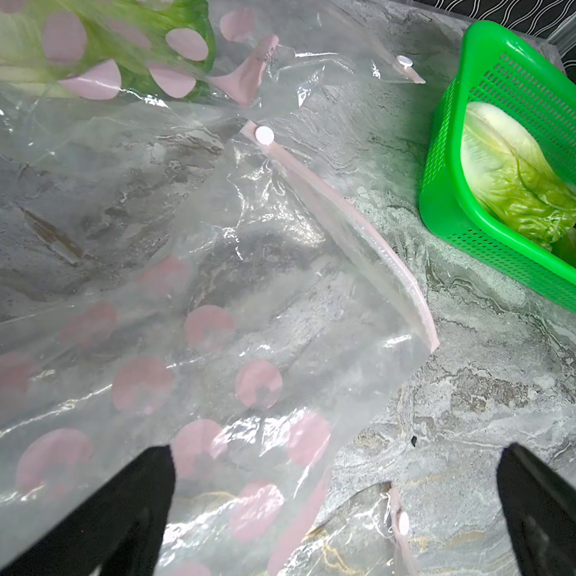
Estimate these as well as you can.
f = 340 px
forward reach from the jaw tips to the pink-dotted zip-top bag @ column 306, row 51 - 22 cm
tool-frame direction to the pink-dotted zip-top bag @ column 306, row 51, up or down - up
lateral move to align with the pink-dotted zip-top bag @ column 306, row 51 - left 2 cm
